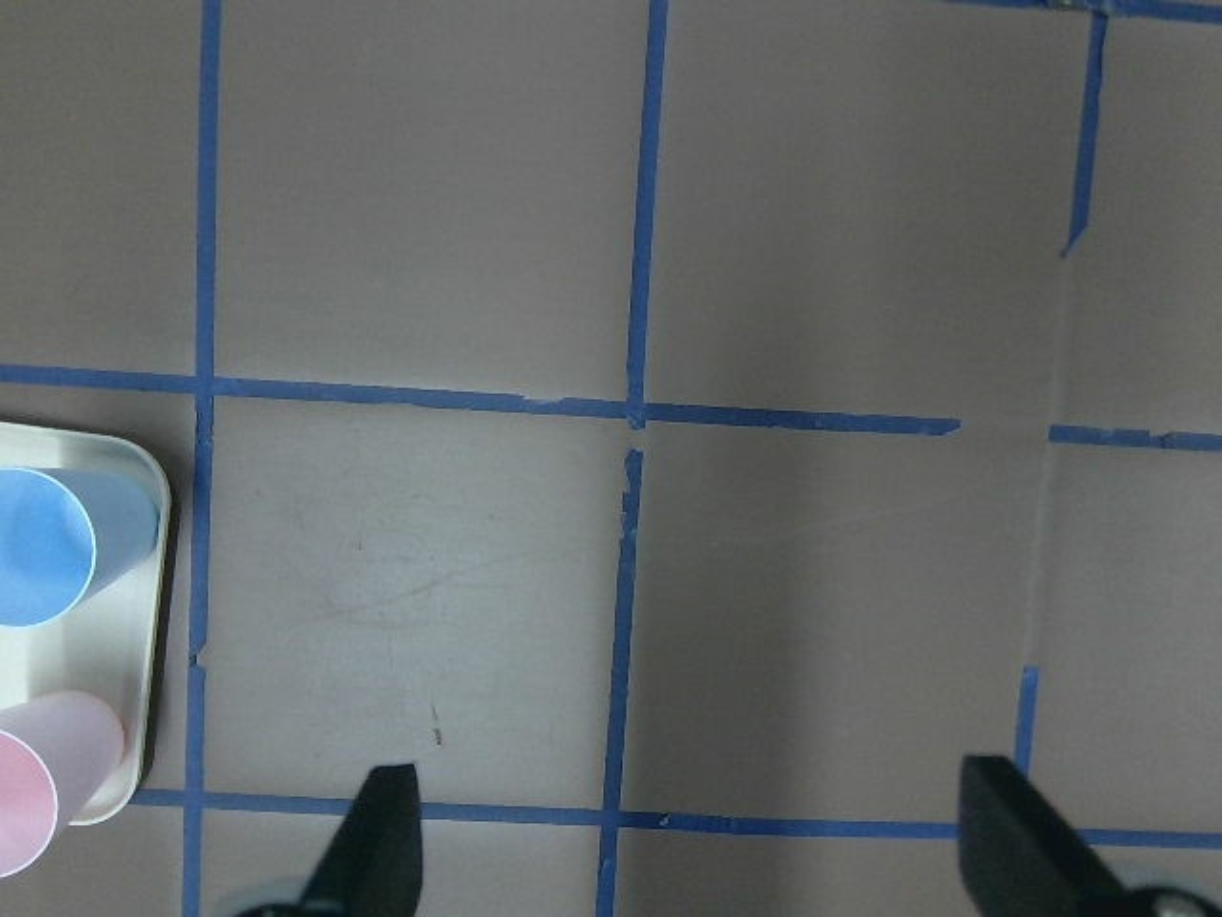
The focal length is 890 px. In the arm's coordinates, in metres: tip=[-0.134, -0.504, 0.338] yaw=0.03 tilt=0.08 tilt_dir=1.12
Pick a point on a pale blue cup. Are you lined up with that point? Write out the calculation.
Pale blue cup: at (100, 530)
Spot straight below the gripper: (620, 538)
Gap right in the picture ≈ -0.249 m
Gap up in the picture ≈ 0.018 m
Picture right, in the arm's axes = (cos(yaw), sin(yaw)) = (cos(0.03), sin(0.03)) = (1.000, 0.030)
Picture up, in the arm's axes = (-sin(yaw), cos(yaw)) = (-0.030, 1.000)
Move = gap right * picture right + gap up * picture up = -0.249 * (1.000, 0.030) + 0.018 * (-0.030, 1.000) = (-0.250, 0.011) m
Goal = tip + move = (-0.134, -0.504) + (-0.250, 0.011) = (-0.384, -0.493) m
Length of the move = sqrt((-0.250)^2 + 0.011^2) = 0.250 m
Lined up (within 0.02 m)? 0.250 >= 0.02, so no
